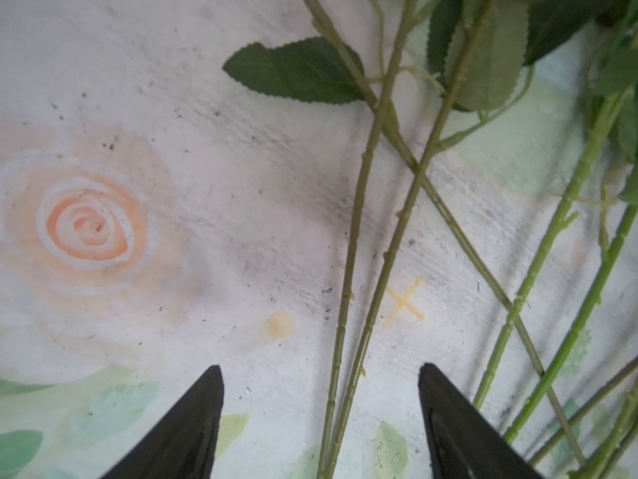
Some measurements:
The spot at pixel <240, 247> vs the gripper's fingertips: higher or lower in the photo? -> higher
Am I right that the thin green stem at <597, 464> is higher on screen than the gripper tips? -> no
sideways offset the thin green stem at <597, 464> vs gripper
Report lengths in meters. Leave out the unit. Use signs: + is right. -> 0.183
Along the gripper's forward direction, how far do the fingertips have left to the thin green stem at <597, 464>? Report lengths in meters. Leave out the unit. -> 0.034
